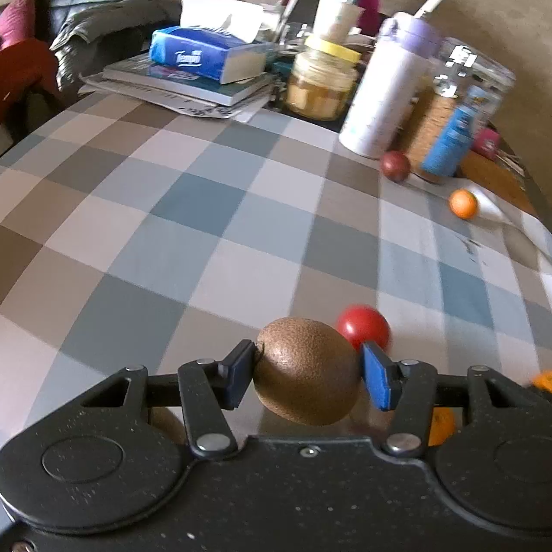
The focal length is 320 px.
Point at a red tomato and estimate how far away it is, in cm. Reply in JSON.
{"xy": [361, 324], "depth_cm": 19.1}
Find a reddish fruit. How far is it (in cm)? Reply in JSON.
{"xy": [395, 166], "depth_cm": 35.1}
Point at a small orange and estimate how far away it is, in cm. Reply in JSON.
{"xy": [462, 201], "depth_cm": 35.9}
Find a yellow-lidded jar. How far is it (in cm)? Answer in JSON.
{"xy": [323, 75], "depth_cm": 36.9}
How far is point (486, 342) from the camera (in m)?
0.252
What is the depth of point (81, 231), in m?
0.198
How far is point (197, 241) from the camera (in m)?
0.227
